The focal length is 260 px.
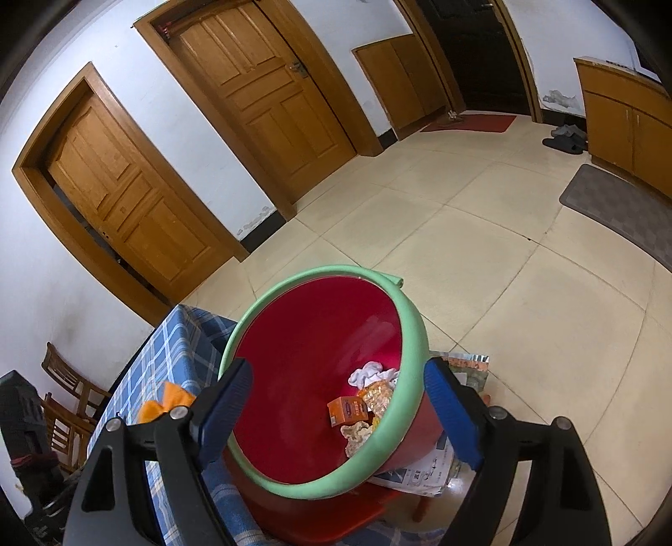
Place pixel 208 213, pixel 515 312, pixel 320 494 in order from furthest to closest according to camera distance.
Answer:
1. pixel 208 213
2. pixel 515 312
3. pixel 320 494

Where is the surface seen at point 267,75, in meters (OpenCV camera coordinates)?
(-0.519, -1.624, 1.372)

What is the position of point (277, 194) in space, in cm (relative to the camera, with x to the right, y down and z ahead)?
(-41.5, -68.2, 168.9)

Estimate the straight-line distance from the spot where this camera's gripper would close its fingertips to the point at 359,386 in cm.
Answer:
30.2

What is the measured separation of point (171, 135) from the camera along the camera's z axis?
113.7 cm

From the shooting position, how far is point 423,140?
1664 mm

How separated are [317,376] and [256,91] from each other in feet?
6.504

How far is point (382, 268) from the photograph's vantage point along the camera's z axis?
104.6 centimetres

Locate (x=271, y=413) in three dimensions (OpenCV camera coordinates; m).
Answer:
(-0.092, 0.169, 0.325)

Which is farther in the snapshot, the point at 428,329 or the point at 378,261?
the point at 378,261

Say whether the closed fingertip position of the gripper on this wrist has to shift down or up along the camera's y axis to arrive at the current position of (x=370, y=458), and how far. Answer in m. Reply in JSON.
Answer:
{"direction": "down", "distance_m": 0.070}

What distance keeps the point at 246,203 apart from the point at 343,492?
1764mm

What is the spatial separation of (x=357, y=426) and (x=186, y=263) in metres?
1.984

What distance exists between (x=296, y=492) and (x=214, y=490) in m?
0.074

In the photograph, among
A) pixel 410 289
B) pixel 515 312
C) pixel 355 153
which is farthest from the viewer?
pixel 355 153

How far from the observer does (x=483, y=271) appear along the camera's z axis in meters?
0.780

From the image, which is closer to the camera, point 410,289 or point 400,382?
point 400,382

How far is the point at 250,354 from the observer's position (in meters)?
0.318

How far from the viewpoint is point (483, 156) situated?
3.904 ft

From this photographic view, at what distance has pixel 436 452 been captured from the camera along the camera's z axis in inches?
12.35

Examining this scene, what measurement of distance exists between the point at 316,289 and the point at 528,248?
0.831 metres

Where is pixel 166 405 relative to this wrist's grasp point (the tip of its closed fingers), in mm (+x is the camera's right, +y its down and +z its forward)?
(-141, 57, 33)

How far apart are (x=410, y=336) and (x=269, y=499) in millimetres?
212

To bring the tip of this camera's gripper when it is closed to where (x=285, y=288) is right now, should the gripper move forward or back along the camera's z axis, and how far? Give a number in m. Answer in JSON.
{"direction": "forward", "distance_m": 0.187}

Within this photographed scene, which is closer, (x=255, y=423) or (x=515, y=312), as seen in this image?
(x=255, y=423)

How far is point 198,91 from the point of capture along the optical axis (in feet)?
3.490

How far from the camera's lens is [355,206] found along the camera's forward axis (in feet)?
4.831
